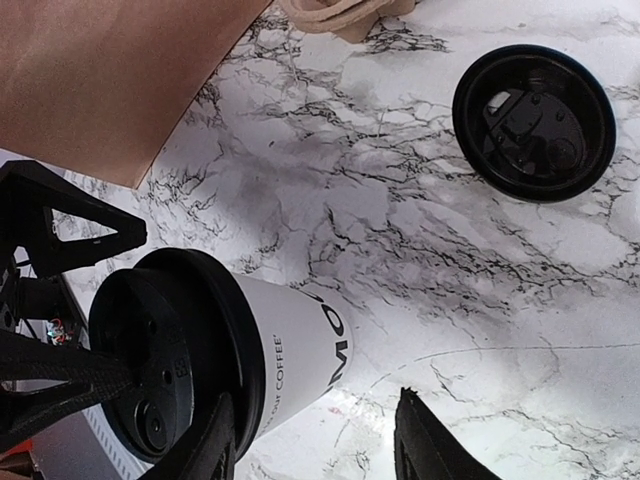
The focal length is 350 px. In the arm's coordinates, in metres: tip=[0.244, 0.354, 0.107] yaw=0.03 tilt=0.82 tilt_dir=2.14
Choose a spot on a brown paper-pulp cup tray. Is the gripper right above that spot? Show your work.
Brown paper-pulp cup tray: at (350, 19)
Spot straight below the gripper: (401, 364)
Gap right in the image ~ 0.000 m
Gap up in the image ~ 0.198 m
Image right, in the arm's axes = (cos(yaw), sin(yaw)) = (cos(0.03), sin(0.03)) = (1.000, 0.030)
Image up, in the arm's axes = (-sin(yaw), cos(yaw)) = (-0.030, 1.000)
Move = gap right * image right + gap up * image up = 0.000 * (1.000, 0.030) + 0.198 * (-0.030, 1.000) = (-0.006, 0.198) m
Target = tip + move = (0.244, 0.354) + (-0.006, 0.198) = (0.238, 0.552) m
Distance to move = sqrt((-0.006)**2 + 0.198**2) = 0.198 m
Lined up (within 0.02 m)? 0.198 >= 0.02, so no
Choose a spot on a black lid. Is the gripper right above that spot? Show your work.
Black lid: at (534, 122)
Spot straight below the gripper: (401, 364)
Gap right in the image ~ 0.090 m
Gap up in the image ~ 0.123 m
Image right, in the arm's axes = (cos(yaw), sin(yaw)) = (cos(0.03), sin(0.03)) = (1.000, 0.030)
Image up, in the arm's axes = (-sin(yaw), cos(yaw)) = (-0.030, 1.000)
Move = gap right * image right + gap up * image up = 0.090 * (1.000, 0.030) + 0.123 * (-0.030, 1.000) = (0.086, 0.126) m
Target = tip + move = (0.244, 0.354) + (0.086, 0.126) = (0.330, 0.480) m
Distance to move = sqrt(0.086**2 + 0.126**2) = 0.153 m
Lined up (within 0.02 m)? 0.153 >= 0.02, so no
